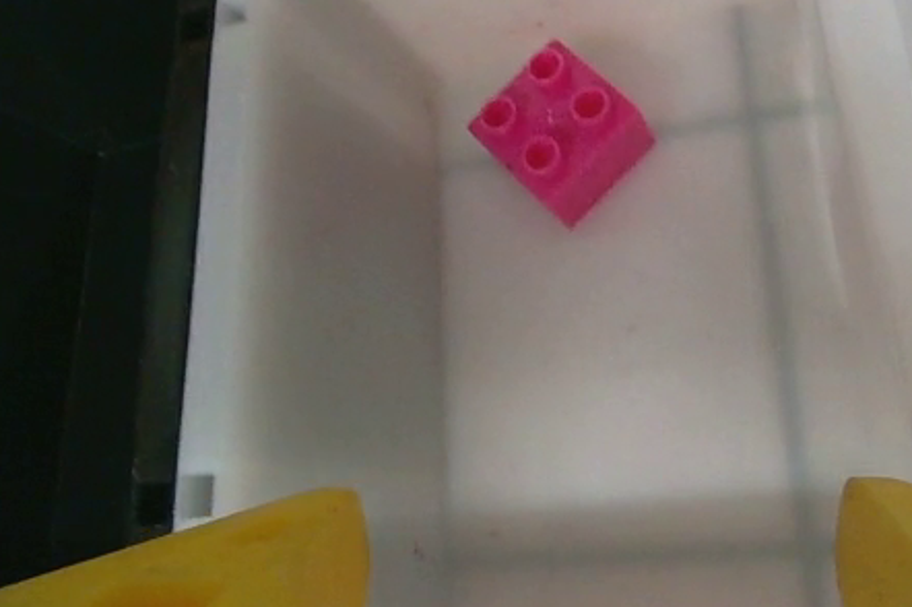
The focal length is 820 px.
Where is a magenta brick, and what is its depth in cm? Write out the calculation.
Pixel: (560, 126)
Edge pixels: (511, 78), (616, 183)
Span in pixels = sqrt((616 - 511)^2 + (183 - 78)^2) = 148 px
True span: about 3.7 cm
Depth = focal length * true span / span in pixels = 820 * 3.7 / 148 = 20.5 cm
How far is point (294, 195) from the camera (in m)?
0.162
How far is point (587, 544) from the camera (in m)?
0.185
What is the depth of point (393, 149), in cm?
20.2
